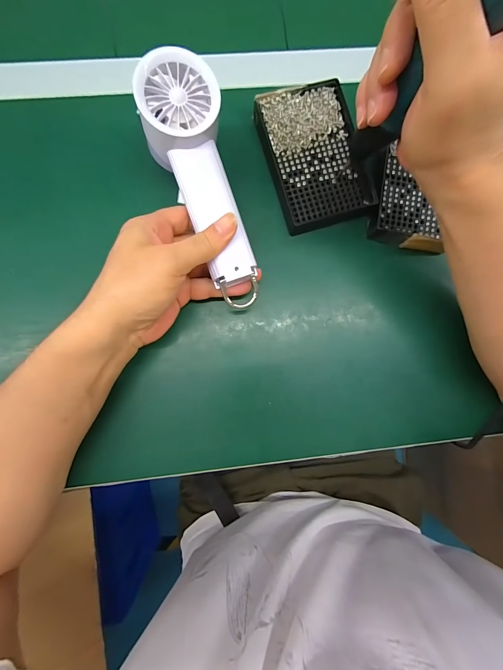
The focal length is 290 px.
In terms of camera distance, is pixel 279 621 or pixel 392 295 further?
pixel 392 295

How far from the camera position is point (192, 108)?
0.219 meters

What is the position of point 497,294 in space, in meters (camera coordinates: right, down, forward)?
(0.185, -0.030, 0.215)

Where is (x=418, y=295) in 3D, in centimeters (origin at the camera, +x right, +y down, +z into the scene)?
(17.8, -4.3, 30.5)

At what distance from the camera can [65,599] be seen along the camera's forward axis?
347mm

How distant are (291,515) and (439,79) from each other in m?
0.412

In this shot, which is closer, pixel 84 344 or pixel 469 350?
pixel 84 344

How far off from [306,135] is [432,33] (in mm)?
172

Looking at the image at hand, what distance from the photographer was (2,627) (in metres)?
0.221

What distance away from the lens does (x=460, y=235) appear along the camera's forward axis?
0.210 m

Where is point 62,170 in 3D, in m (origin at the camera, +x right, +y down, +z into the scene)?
(-0.243, -0.213, 0.370)

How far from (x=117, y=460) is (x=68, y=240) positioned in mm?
289

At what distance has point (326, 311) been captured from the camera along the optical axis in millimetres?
295

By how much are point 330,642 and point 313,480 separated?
19.6 centimetres

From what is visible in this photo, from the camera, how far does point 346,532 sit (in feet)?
1.079

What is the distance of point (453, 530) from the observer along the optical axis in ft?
2.617

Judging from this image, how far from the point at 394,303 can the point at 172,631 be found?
0.359 m

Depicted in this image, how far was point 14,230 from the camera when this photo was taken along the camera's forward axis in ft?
1.031

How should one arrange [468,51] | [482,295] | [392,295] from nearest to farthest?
1. [468,51]
2. [482,295]
3. [392,295]

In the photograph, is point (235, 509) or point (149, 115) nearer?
point (149, 115)

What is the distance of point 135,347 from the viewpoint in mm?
244

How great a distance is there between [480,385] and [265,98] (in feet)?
1.173

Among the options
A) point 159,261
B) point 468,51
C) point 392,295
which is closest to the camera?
point 468,51
